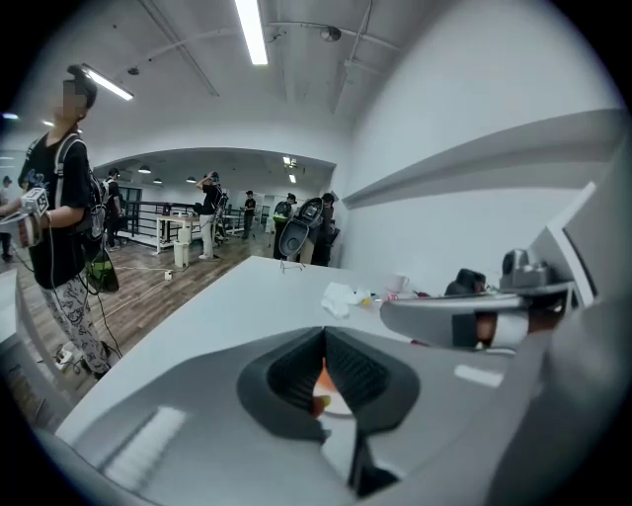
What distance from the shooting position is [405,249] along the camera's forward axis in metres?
0.96

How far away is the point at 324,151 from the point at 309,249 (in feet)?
5.69

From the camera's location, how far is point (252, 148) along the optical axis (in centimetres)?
208.3

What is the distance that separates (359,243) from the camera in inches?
68.51

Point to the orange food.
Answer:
(321, 382)

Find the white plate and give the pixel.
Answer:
(338, 407)

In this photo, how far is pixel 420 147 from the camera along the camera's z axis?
0.66 m

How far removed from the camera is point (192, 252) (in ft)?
8.13

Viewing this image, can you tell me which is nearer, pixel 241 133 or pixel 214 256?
pixel 241 133

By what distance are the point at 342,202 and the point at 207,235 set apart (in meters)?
2.42

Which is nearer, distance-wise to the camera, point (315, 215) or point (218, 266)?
point (315, 215)

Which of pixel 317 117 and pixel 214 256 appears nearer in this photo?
pixel 317 117

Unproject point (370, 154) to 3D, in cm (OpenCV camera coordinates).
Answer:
(55.8, -105.4, 137.8)

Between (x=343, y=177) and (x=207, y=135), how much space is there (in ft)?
8.45

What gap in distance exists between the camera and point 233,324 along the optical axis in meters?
0.30

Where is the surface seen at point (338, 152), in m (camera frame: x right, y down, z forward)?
(0.334, -1.707, 2.242)

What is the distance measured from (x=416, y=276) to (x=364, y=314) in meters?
0.60

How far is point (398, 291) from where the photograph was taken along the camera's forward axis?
0.66m

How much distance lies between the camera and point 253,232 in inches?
170.22
